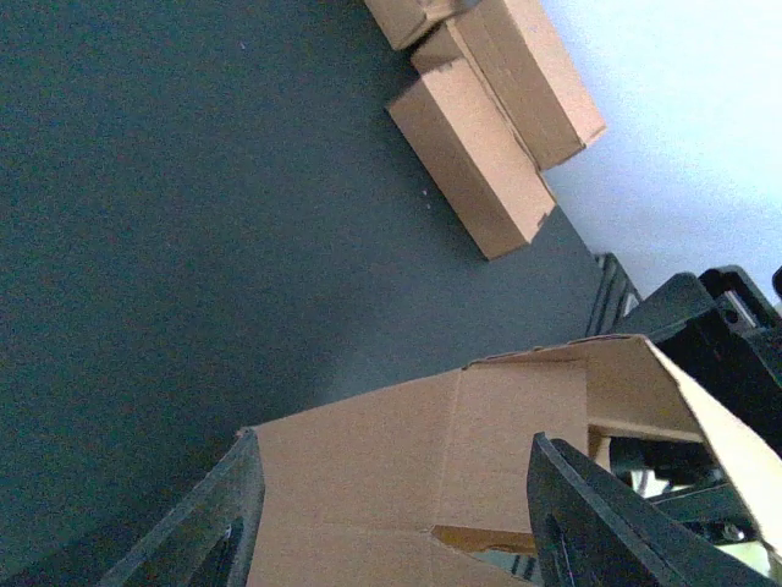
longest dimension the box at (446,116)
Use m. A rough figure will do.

It's 0.18 meters long.

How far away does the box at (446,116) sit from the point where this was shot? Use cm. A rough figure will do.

Estimated at 43 centimeters.

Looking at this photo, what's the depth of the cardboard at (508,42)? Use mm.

Depth: 479 millimeters.

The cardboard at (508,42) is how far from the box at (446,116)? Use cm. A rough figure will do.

I'd say 12 centimeters.

